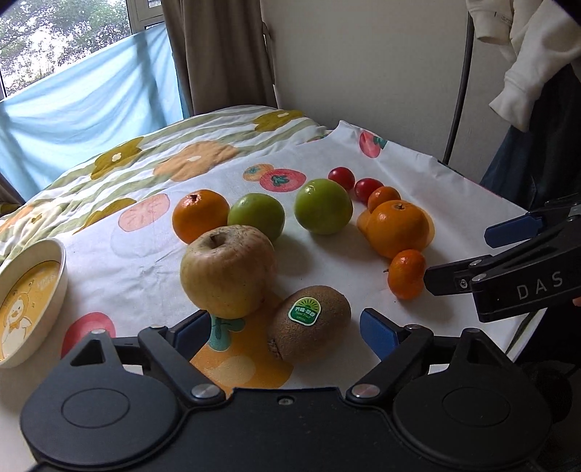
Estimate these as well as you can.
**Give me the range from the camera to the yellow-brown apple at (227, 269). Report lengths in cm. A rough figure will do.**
roughly 17 centimetres

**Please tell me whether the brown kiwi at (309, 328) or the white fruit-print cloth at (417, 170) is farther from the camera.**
the white fruit-print cloth

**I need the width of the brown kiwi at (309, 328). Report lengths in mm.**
roughly 45 millimetres

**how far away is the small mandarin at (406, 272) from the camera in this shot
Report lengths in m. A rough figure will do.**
roughly 0.19 metres

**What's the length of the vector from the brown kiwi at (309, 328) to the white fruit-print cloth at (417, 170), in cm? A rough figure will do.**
roughly 23 centimetres

